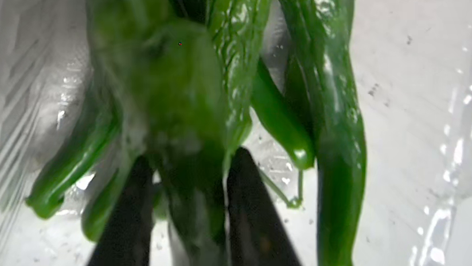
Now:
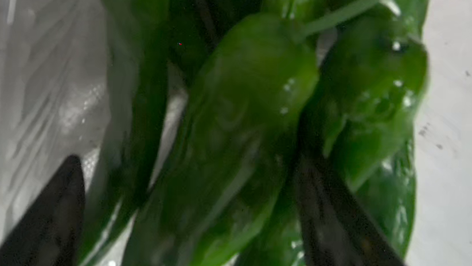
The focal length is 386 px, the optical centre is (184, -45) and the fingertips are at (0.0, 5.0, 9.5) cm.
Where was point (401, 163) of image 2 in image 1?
[348, 105]
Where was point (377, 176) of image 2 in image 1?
[332, 119]
